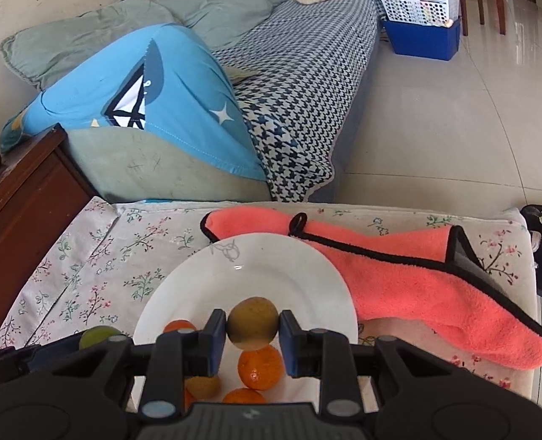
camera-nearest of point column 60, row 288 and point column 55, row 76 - Point column 60, row 288
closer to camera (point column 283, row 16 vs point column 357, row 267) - Point column 357, row 267
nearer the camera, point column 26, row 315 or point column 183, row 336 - Point column 183, row 336
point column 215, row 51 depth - 91 cm
